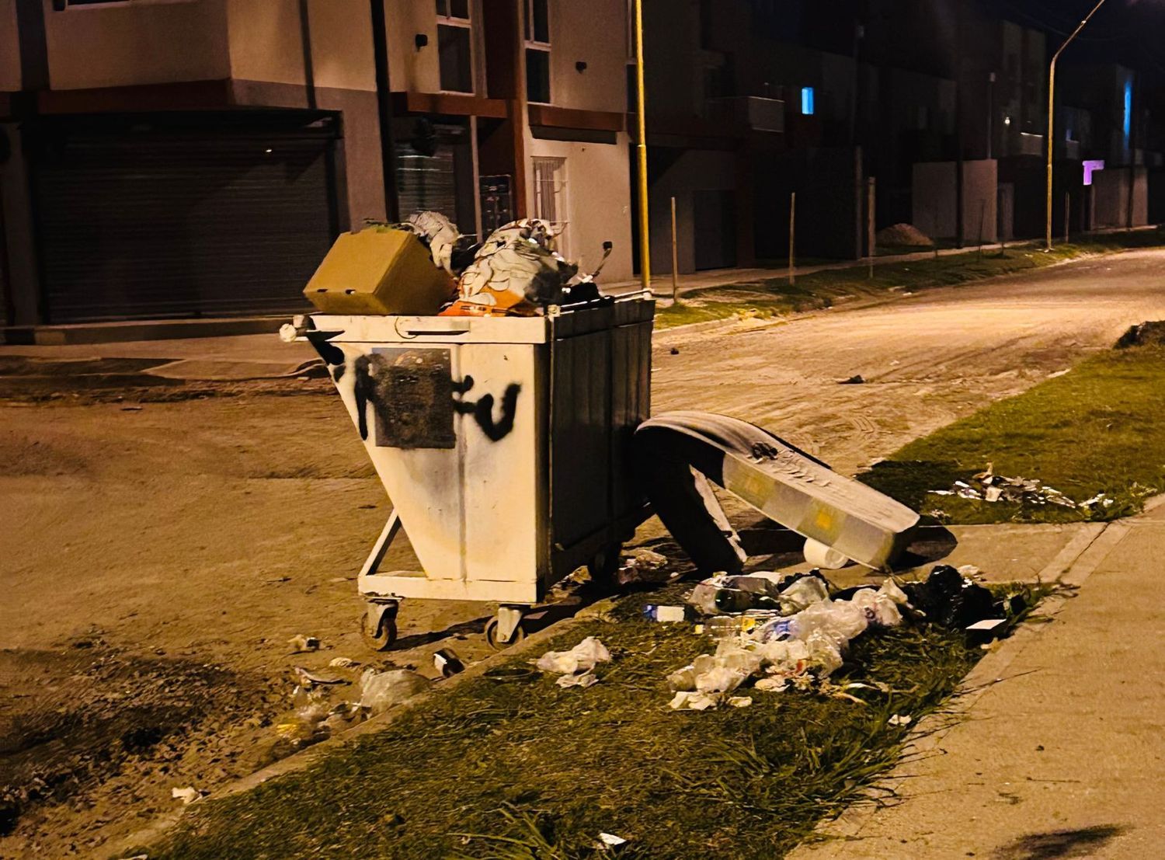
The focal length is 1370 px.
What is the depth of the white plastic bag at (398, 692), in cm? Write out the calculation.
Edge pixels: (359, 688), (431, 687)
Real size: about 27.6 cm
Size in the image = sqrt((431 - 359)^2 + (688 - 687)^2) = 72 px
Distance = focal length * real size / size in the image = 1370 * 27.6 / 72 = 525.2 cm
